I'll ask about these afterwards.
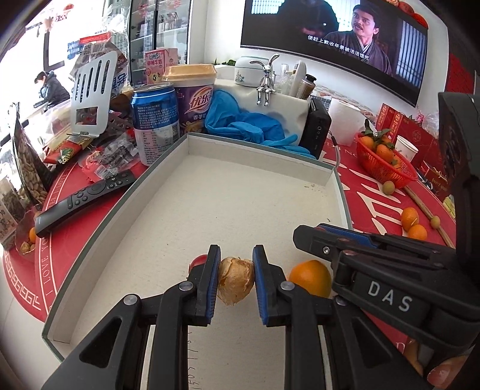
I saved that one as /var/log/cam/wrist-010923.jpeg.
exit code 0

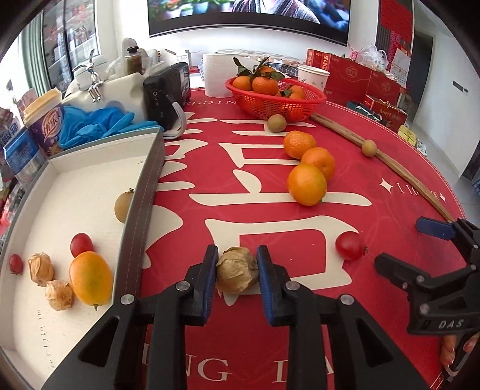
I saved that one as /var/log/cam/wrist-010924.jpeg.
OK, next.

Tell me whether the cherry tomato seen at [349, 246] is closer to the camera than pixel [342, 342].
No
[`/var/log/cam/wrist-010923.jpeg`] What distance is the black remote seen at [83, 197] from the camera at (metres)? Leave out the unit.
0.166
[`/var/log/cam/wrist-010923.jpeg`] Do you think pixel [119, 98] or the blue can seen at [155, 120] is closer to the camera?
blue can seen at [155, 120]
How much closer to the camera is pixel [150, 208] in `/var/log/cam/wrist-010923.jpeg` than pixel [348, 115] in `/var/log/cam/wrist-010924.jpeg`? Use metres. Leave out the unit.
0.146
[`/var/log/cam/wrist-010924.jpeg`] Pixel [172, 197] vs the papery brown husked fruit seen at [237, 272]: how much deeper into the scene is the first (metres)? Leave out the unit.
0.065
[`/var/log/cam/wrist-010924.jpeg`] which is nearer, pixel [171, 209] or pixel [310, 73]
pixel [171, 209]
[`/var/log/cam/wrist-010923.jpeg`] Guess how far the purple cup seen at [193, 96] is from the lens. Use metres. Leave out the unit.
0.219
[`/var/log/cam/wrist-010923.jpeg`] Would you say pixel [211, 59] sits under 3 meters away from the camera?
Yes
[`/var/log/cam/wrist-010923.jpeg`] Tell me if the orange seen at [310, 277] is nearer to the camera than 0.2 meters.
Yes
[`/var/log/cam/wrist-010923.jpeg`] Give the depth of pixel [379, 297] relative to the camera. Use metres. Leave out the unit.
0.045
